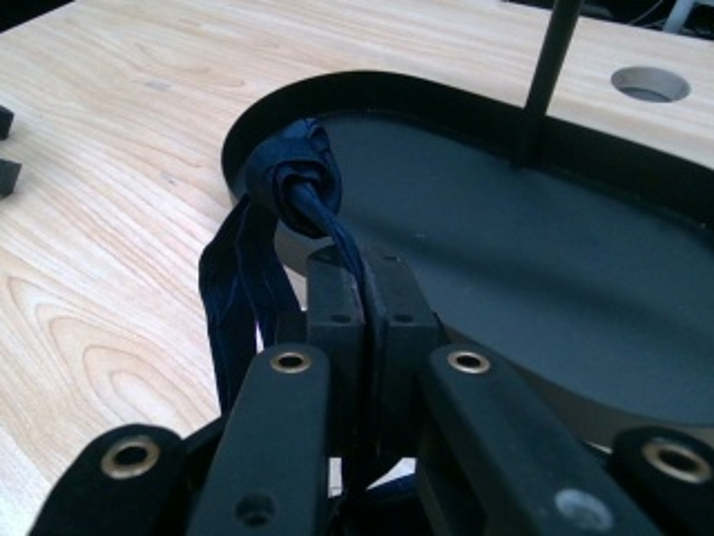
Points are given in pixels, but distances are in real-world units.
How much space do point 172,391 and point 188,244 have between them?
0.295 feet

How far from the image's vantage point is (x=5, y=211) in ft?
0.935

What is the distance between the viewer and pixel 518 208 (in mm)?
276

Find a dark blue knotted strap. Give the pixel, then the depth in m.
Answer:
(300,179), 0.105 m

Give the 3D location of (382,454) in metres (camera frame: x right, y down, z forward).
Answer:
(0.004, 0.033, 0.087)

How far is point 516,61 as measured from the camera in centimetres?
38.8

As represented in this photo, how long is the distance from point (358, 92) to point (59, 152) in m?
0.215

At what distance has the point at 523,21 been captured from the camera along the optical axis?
0.434 m

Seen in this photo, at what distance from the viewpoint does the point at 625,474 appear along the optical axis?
0.060 metres

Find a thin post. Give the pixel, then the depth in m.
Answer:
(543, 68), 0.251 m

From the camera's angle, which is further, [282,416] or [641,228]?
[641,228]

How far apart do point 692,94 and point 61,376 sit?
42.6 cm

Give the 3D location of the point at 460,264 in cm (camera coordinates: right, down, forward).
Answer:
(5.2, -0.2, 25.1)

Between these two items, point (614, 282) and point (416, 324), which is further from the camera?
point (614, 282)

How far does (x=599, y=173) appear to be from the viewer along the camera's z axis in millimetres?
283

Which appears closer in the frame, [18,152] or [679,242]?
[679,242]

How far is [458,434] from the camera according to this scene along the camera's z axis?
64mm

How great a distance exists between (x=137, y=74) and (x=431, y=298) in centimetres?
32.3

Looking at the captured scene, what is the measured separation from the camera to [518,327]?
22.7 centimetres
